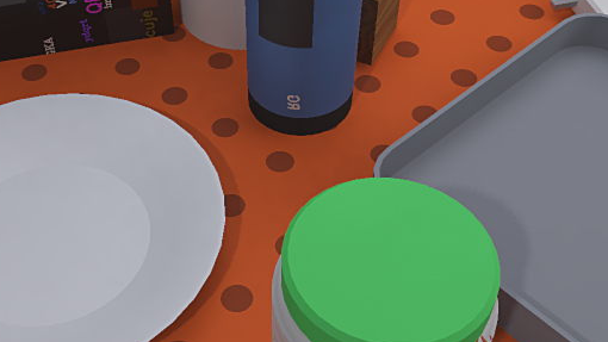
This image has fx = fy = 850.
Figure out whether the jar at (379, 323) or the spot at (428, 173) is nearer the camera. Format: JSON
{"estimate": "jar at (379, 323)"}

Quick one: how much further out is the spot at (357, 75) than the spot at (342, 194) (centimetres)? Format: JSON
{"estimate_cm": 26.3}

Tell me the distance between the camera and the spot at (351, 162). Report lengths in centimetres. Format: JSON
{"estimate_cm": 49.2}

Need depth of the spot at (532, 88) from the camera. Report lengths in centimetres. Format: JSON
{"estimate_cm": 53.2}

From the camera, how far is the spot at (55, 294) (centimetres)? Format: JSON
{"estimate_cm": 42.1}

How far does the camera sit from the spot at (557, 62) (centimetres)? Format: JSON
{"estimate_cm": 54.9}

